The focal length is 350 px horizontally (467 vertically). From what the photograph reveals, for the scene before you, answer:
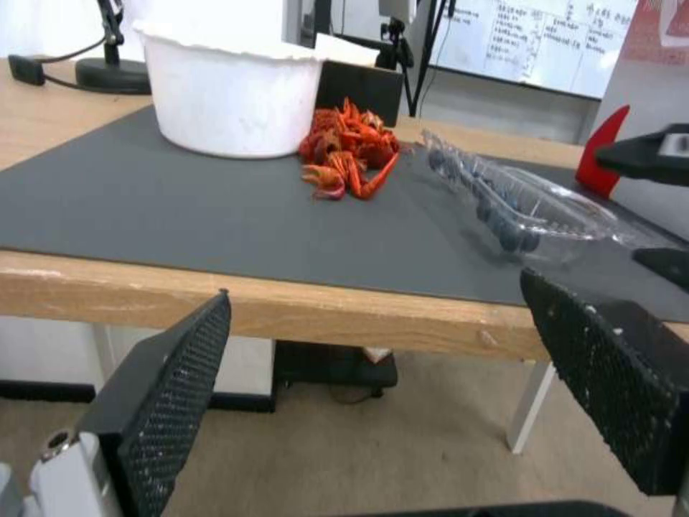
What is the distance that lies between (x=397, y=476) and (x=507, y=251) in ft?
2.956

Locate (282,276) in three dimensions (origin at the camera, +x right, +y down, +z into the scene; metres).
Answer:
(-0.043, 0.008, 0.239)

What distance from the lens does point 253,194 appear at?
1.105 feet

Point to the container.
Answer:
(516, 207)

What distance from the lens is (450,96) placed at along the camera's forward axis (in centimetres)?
267.6

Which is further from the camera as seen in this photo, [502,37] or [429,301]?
[502,37]

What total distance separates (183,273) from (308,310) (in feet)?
0.273

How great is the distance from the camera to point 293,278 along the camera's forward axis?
0.240 m

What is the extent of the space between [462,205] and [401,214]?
0.093 meters

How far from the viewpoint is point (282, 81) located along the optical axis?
38.7 centimetres

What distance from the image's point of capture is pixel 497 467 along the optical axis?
1.134m

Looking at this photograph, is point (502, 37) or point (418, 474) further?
point (502, 37)

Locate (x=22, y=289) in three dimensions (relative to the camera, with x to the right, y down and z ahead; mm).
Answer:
(-191, 13, 205)

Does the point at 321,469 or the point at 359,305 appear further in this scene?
the point at 321,469

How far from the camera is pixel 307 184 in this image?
377 mm

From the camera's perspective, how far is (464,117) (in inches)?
107.35

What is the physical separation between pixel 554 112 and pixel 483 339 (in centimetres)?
305.5

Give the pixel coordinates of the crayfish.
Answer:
[349, 151]

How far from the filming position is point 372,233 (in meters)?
0.310
